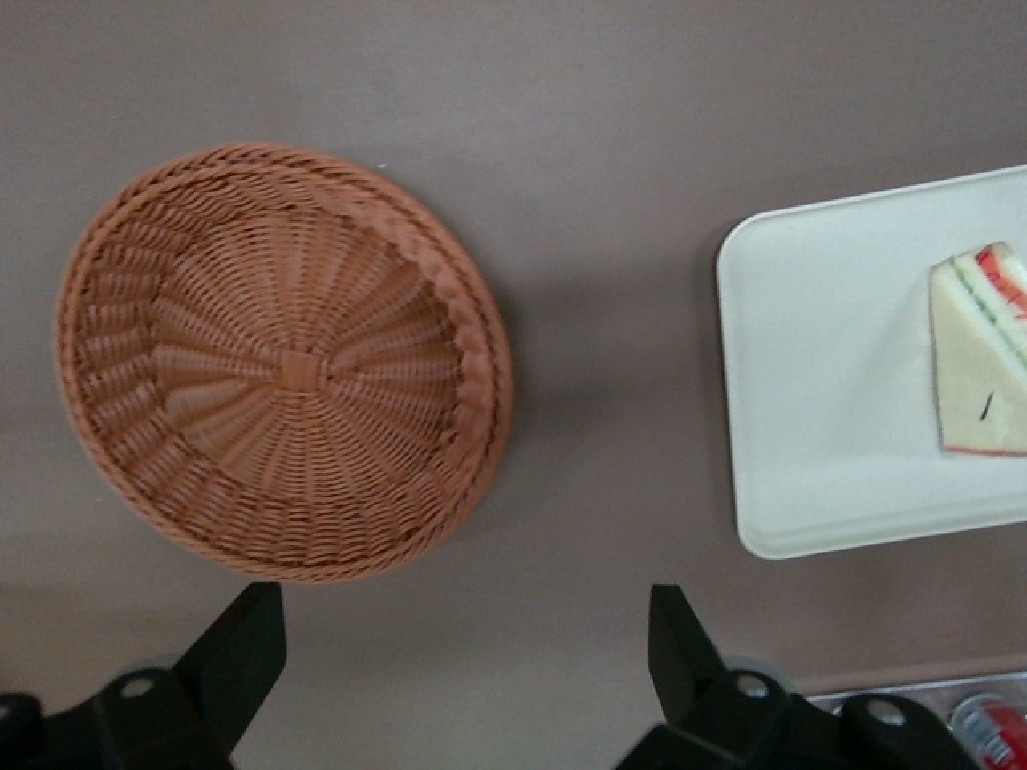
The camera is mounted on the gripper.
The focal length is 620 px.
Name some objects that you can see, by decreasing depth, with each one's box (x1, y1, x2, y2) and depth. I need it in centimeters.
white rectangular tray: [717, 167, 1027, 558]; 46.4 cm
brown wicker basket: [56, 144, 512, 582]; 43.7 cm

